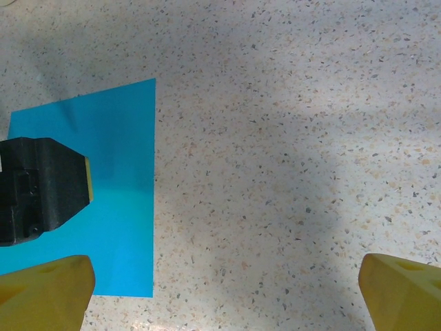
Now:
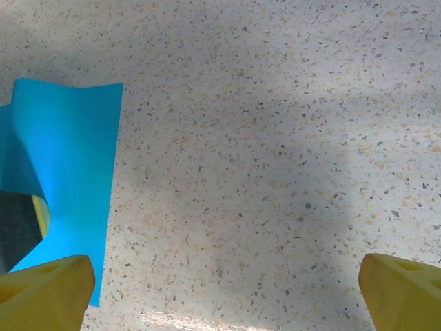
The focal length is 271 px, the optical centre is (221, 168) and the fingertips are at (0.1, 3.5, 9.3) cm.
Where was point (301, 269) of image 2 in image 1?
[300, 269]
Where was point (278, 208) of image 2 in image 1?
[280, 212]
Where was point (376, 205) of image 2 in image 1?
[371, 211]
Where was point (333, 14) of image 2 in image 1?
[334, 38]
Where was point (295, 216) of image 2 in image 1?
[296, 220]
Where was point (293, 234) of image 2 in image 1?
[294, 236]
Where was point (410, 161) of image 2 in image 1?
[402, 172]
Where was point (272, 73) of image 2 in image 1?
[278, 87]
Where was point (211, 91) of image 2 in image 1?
[220, 101]
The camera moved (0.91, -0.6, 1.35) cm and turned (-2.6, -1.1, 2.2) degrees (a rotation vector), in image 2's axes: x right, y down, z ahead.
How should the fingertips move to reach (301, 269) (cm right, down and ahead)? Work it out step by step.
Match in image 1: (300, 269)
Lens distortion: small
Without the rotation = (300, 269) rotated by (2.6, 1.1, -2.2) degrees = (308, 253)
Shift in y = 253 − 269 = -16 px
Pixels from centre = 253 − 168 = 85 px
Depth = (focal length × move down − pixels from centre × move ahead) ÷ shift = (271 × (-0.6) − 85 × 1.35) ÷ (-16) = (-162.6 − 114.75) ÷ (-16) = -277.35 ÷ (-16) = 17.3 cm
Right of the camera = (x − centre x) × depth ÷ focal length = (301 − 221) × 17.3 ÷ 271 = 5.1 cm
Down from the camera = (y − centre y) × depth ÷ focal length = (269 − 168) × 17.3 ÷ 271 = 6.4 cm
Offset = (right, down, depth) − fingertips = (5.1, 6.4, 17.3) − (0.1, 3.5, 9.3) = (5.0, 2.9, 8.0) cm
Would closing now pinch that exact spot? no
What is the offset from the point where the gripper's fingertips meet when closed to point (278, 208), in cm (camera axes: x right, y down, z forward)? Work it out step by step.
Match in image 1: (280, 212)
Lens distortion: small
Without the rotation = (280, 212) rotated by (2.6, 1.1, -2.2) degrees = (287, 197)
Shift in y = 197 − 208 = -11 px
Pixels from centre = 197 − 168 = 29 px
Depth = (focal length × move down − pixels from centre × move ahead) ÷ shift = (271 × (-0.6) − 29 × 1.35) ÷ (-11) = (-162.6 − 39.15) ÷ (-11) = -201.75 ÷ (-11) = 18.3 cm
Right of the camera = (x − centre x) × depth ÷ focal length = (278 − 221) × 18.3 ÷ 271 = 3.8 cm
Down from the camera = (y − centre y) × depth ÷ focal length = (208 − 168) × 18.3 ÷ 271 = 2.7 cm
Offset = (right, down, depth) − fingertips = (3.8, 2.7, 18.3) − (0.1, 3.5, 9.3) = (3.7, -0.8, 9.0) cm
Would closing now pinch that exact spot? no
